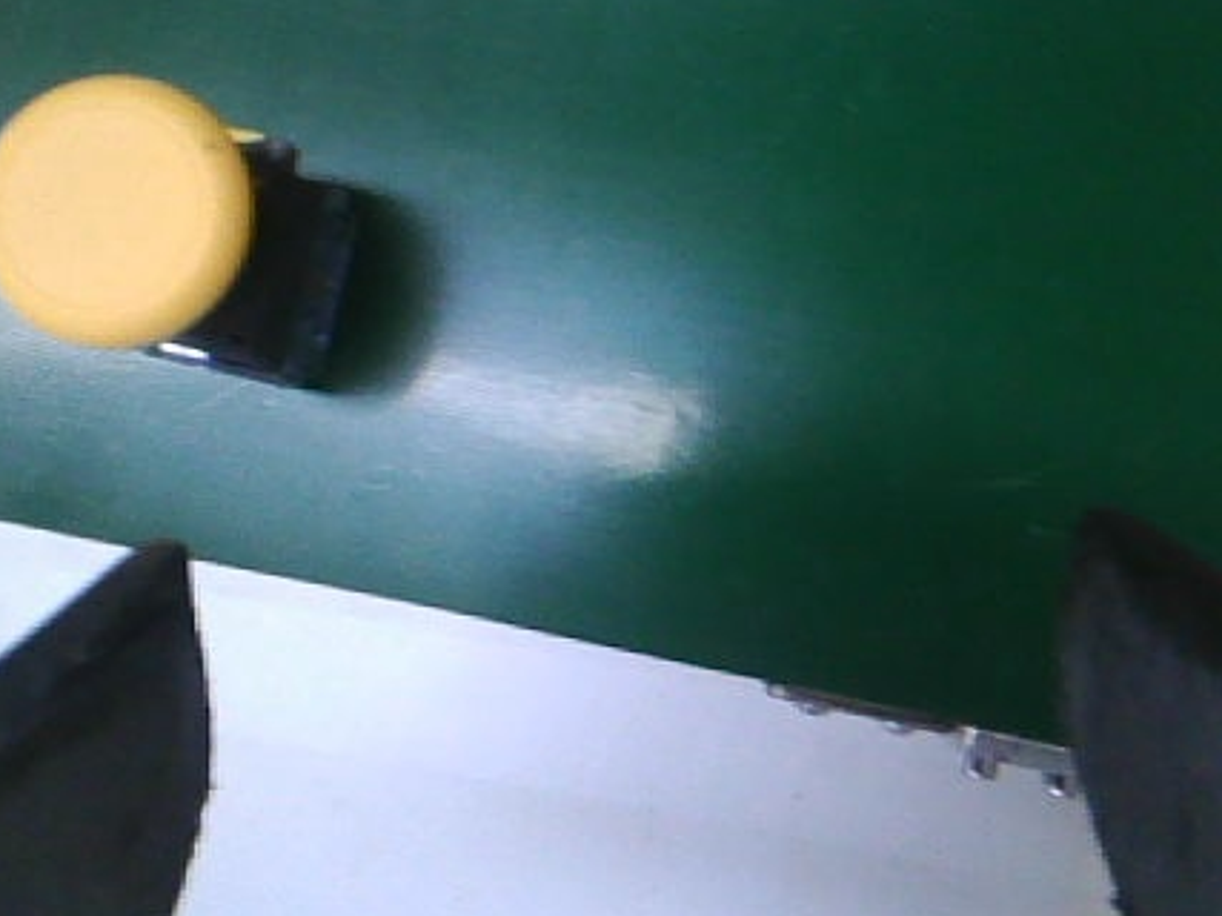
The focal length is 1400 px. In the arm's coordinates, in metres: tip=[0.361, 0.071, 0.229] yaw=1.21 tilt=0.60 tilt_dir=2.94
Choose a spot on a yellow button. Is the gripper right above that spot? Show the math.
Yellow button: at (110, 193)
Where the gripper would land: (729, 611)
Offset right in the image ≈ -0.078 m
Offset up in the image ≈ 0.058 m
Image right, in the arm's axes = (cos(yaw), sin(yaw)) = (cos(1.21), sin(1.21)) = (0.353, 0.936)
Image up, in the arm's axes = (-sin(yaw), cos(yaw)) = (-0.936, 0.353)
Move = offset right × image right + offset up × image up = -0.078 × (0.353, 0.936) + 0.058 × (-0.936, 0.353) = (-0.082, -0.053) m
New position = tip + move = (0.361, 0.071) + (-0.082, -0.053) = (0.279, 0.018) m
Distance to move = √((-0.082)² + (-0.053)²) = 0.098 m
Lined up (within 0.02 m)? 0.098 ≥ 0.02, so no
